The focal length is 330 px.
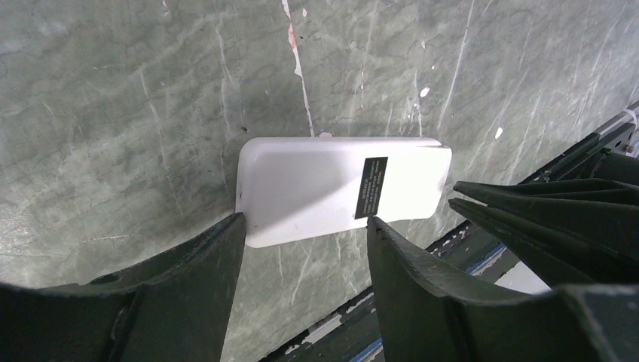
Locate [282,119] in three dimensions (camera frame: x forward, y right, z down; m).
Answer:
(0.161, -0.018, -0.031)

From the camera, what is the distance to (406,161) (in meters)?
0.189

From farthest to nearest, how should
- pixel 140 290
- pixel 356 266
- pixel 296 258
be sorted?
pixel 356 266
pixel 296 258
pixel 140 290

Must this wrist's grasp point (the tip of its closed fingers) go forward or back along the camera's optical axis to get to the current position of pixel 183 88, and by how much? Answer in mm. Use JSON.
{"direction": "back", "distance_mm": 18}

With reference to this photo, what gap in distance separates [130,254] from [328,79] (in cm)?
12.5

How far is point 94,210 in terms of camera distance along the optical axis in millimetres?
130

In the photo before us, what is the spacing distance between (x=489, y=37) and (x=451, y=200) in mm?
116

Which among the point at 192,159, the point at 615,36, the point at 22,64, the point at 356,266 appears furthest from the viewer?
the point at 615,36

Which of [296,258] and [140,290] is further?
[296,258]

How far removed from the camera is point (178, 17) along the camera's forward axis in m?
0.122

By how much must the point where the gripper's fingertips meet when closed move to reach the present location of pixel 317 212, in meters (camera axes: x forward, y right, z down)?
(0.021, 0.006, -0.002)

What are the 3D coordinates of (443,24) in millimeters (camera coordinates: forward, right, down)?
(194, 75, -95)

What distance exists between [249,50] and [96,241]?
10.3 cm

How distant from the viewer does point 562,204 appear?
0.145 metres

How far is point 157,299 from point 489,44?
0.249 metres

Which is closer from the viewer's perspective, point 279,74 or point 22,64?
point 22,64

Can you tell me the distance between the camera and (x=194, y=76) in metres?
0.132

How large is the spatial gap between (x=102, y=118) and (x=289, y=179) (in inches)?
3.09

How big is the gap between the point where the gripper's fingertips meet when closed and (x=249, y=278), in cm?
6.2

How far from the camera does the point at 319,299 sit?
0.225 metres

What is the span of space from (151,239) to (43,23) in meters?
0.089

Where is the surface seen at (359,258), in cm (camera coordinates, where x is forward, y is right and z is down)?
(23.2, 2.9, 5.4)

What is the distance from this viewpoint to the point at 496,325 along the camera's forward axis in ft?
0.153

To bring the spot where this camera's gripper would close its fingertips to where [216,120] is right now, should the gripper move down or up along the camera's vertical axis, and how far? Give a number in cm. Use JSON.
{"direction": "up", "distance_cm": 4.5}

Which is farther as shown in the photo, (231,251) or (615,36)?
(615,36)

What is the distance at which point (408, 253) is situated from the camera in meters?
0.098

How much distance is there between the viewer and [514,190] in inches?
7.40
